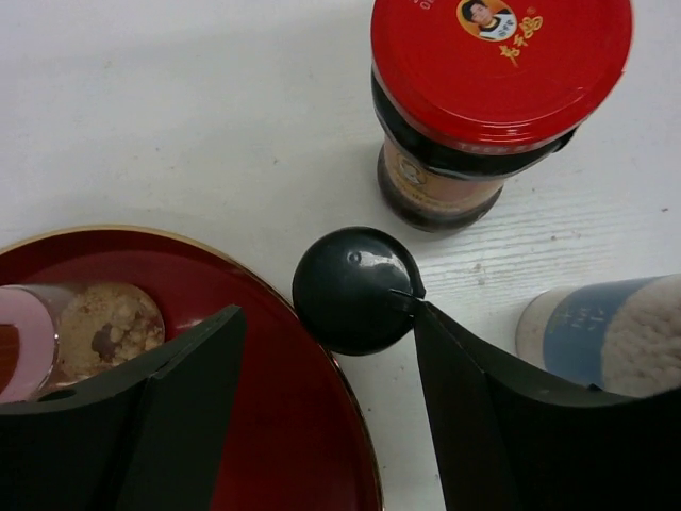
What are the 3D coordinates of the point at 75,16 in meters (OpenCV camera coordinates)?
(-0.178, -0.162, 0.276)

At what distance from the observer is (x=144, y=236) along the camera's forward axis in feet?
0.746

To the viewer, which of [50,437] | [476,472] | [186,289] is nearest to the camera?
[50,437]

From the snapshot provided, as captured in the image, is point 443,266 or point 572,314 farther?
point 443,266

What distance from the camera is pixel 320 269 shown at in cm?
13.3

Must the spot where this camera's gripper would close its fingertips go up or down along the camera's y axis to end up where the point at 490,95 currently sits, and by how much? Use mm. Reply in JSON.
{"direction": "up", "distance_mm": 61}

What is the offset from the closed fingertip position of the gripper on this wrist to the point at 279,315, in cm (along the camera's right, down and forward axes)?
(-3.0, 1.2, 8.1)

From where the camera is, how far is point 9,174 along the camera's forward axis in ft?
0.872

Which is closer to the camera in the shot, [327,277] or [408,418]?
[327,277]

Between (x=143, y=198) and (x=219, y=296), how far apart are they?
0.080 m

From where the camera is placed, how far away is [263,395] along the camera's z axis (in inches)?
9.06

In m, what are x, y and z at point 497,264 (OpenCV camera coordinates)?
(0.086, 0.003, 0.231)

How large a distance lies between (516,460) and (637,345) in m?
0.084

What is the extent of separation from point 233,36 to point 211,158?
0.264 ft

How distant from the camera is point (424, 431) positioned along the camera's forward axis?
0.223 metres

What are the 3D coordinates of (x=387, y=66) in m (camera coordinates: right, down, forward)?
(0.012, -0.050, 0.109)

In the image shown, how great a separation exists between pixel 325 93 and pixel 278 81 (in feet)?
0.100

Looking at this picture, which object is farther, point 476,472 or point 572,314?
point 572,314

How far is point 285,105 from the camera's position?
254 millimetres

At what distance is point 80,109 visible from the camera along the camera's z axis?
10.50 inches

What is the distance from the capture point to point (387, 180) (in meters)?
0.206

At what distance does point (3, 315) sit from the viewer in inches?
5.79

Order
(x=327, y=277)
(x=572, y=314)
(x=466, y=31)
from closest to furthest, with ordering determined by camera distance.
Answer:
(x=466, y=31), (x=327, y=277), (x=572, y=314)

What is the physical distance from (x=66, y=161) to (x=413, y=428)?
0.871 feet

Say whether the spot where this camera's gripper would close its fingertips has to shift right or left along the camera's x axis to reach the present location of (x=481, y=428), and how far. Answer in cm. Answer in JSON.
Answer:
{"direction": "right", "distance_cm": 3.1}

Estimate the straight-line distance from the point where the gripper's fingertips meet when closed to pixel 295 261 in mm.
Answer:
96

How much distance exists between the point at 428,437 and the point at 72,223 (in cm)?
24.6
